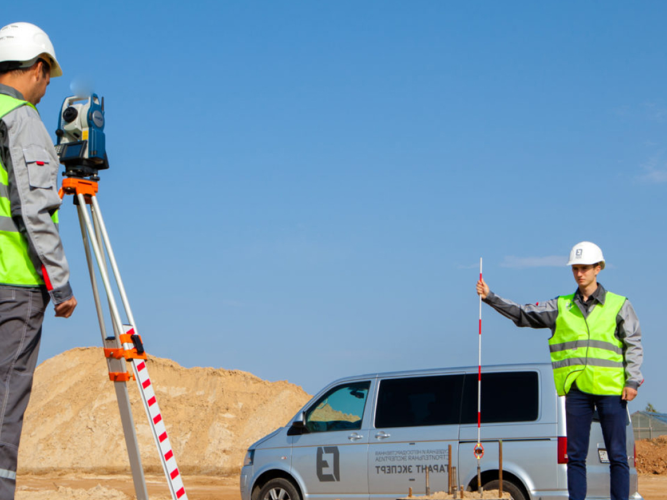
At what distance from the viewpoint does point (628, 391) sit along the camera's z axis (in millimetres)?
6569

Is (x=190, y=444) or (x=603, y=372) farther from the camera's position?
(x=190, y=444)

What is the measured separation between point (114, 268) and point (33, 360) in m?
1.83

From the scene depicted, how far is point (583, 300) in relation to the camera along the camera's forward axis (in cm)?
695

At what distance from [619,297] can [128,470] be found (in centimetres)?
2182

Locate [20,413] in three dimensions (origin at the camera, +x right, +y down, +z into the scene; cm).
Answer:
(-142, 74, 375)

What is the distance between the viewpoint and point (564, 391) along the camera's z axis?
6.77 meters

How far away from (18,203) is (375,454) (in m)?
7.15

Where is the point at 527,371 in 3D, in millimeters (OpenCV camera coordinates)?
(2231, 1395, 9541)

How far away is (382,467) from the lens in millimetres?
10026

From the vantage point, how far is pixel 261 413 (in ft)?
92.0

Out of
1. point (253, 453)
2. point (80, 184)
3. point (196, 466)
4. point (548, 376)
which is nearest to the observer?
point (80, 184)

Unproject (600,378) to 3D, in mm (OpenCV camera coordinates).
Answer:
(2119, 1019, 6591)

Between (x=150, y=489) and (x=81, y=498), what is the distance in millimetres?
5183

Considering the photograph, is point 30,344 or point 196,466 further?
point 196,466

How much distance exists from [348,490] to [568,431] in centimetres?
413

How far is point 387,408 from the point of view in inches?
408

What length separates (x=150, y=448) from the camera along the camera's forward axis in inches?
1016

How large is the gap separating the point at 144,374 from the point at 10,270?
5.91 ft

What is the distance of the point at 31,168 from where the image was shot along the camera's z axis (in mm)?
3838

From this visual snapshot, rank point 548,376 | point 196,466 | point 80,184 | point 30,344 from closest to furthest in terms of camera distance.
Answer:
point 30,344 < point 80,184 < point 548,376 < point 196,466

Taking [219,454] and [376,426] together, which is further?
[219,454]

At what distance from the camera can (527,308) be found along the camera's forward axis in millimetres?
7113
